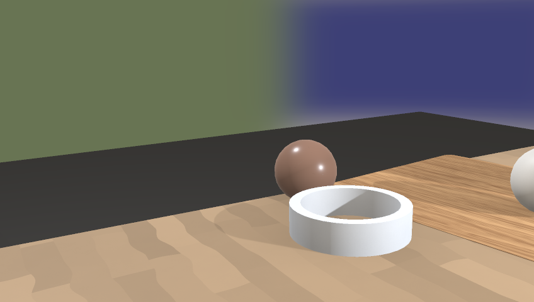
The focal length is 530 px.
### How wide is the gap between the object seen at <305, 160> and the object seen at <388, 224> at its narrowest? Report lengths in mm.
~10mm

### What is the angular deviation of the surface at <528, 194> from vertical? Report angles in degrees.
~14°

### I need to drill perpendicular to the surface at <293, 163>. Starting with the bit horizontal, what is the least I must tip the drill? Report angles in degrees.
~26°

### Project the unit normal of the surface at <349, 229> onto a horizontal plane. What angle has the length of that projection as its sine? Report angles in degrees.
~90°

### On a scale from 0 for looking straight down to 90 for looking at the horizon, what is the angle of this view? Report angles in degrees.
~77°

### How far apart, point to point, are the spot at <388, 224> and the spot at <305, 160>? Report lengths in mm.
~112mm

